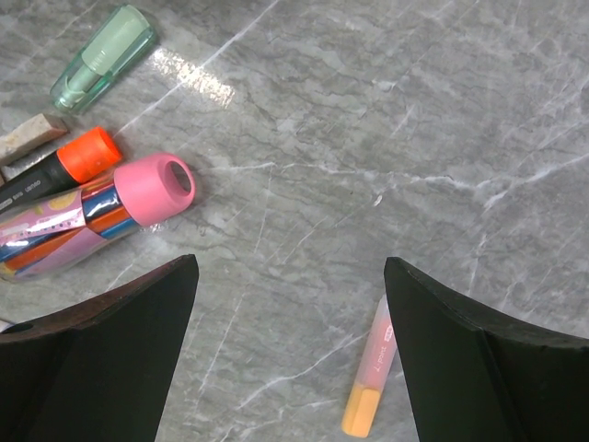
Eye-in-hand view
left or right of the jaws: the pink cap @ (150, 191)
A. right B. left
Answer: B
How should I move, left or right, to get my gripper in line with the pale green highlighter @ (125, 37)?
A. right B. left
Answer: B
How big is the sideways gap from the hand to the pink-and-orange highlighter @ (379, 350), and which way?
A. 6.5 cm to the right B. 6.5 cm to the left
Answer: A
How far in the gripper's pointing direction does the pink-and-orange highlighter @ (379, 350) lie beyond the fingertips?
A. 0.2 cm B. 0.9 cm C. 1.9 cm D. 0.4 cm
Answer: C
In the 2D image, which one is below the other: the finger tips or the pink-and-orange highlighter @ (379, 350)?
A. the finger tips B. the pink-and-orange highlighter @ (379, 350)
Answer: B
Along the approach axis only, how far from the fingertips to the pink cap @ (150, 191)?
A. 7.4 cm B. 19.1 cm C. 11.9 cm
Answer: A
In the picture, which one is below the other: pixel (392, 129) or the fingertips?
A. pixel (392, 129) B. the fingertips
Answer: B
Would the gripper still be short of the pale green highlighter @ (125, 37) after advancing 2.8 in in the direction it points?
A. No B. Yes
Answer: B
